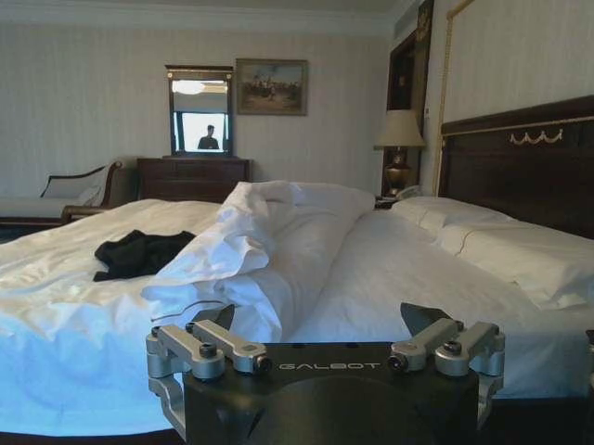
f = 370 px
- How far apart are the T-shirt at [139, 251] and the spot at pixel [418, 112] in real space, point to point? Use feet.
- 9.2 feet
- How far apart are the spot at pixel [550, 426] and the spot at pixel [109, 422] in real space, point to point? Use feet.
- 3.4 feet
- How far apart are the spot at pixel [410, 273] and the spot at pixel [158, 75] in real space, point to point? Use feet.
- 12.7 feet
